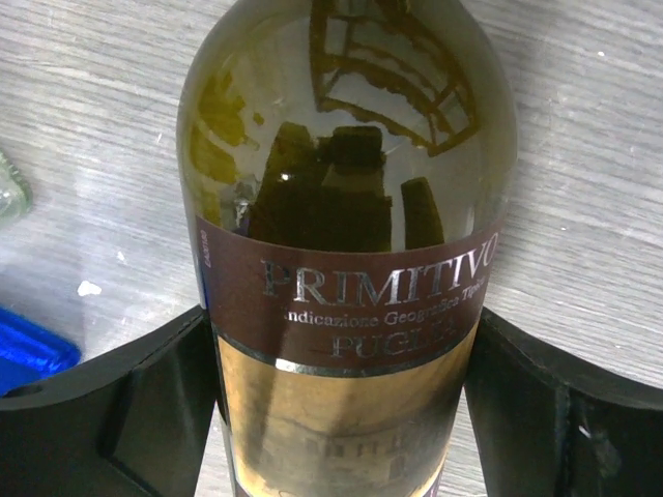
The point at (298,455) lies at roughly 10.2 cm from the camera.
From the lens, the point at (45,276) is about 19.4 cm away.
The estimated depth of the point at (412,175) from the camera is 7.6 cm.
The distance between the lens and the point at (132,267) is 18.3 cm.
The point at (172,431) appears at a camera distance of 10.2 cm.
